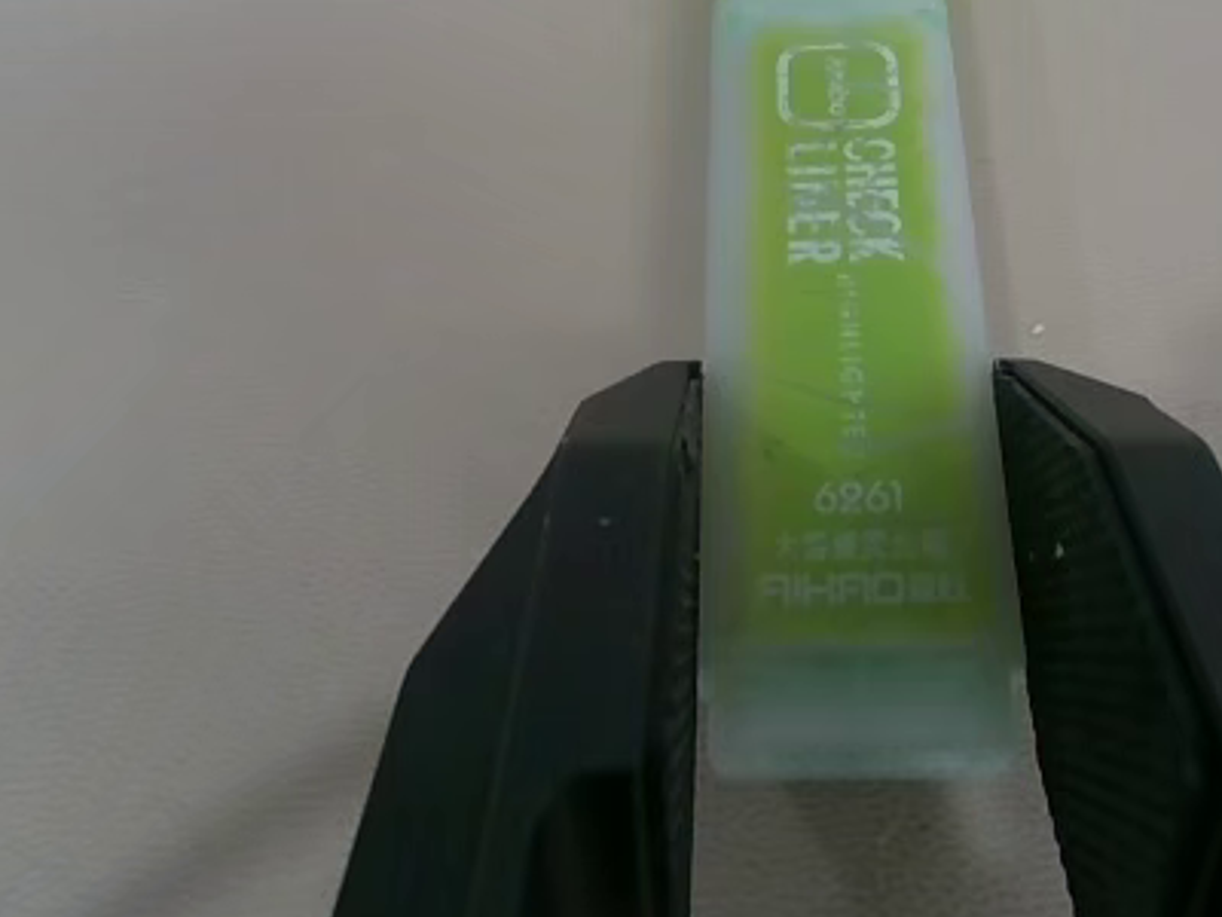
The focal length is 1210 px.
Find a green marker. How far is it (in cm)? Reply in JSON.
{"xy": [844, 337], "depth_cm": 9.9}
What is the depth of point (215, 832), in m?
0.091
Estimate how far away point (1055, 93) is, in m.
0.127
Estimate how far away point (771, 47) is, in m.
0.119
